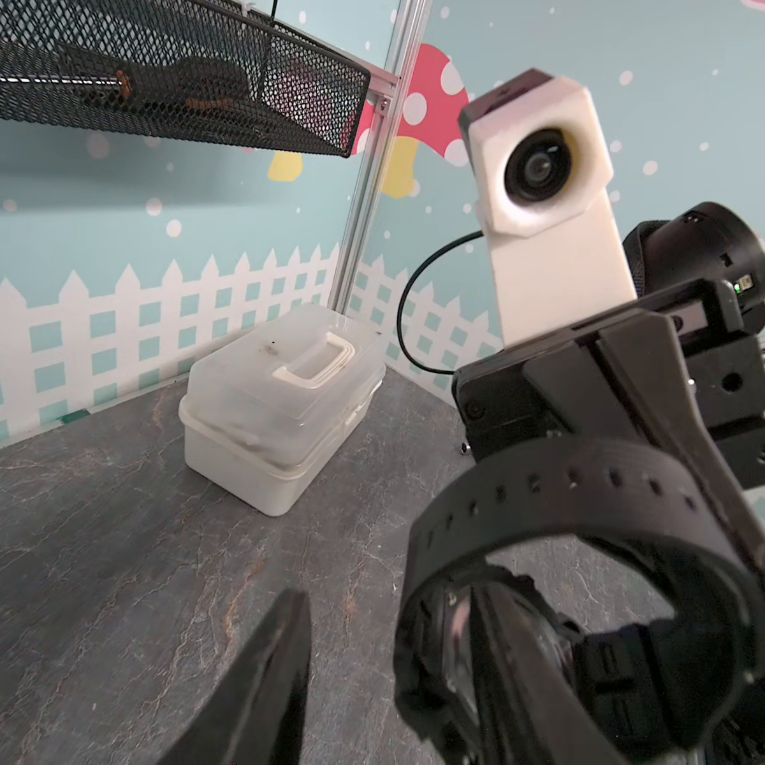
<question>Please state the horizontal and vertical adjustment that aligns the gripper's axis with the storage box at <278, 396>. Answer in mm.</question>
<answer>110mm to the left, then 134mm down</answer>
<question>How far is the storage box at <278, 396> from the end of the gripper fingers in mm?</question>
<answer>365mm</answer>
